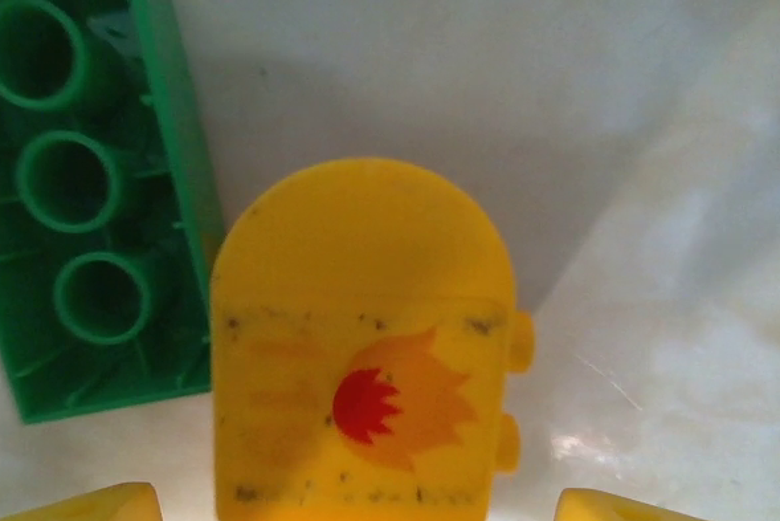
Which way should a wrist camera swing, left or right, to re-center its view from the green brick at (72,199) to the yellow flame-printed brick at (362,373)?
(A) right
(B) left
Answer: A
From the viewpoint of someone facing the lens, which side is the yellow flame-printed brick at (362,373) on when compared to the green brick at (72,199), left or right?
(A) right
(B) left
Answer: B
